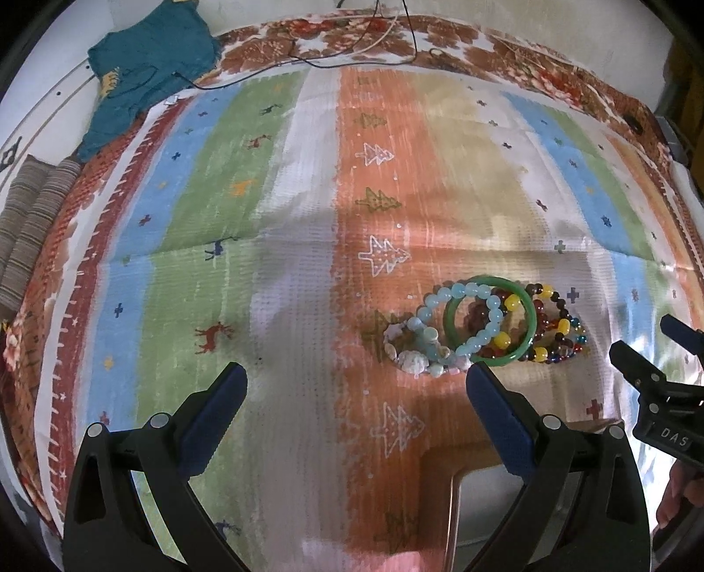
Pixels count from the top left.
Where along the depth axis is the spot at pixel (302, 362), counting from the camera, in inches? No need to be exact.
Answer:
Estimated at 7 in.
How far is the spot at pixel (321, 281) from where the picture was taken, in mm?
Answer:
It's roughly 209 mm from the lens.
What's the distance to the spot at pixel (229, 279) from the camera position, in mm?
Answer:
Looks like 207 mm.
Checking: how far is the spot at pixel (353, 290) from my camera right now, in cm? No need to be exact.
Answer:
Close to 21 cm.
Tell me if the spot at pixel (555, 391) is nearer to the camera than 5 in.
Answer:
No.
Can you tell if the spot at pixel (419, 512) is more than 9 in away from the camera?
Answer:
No.
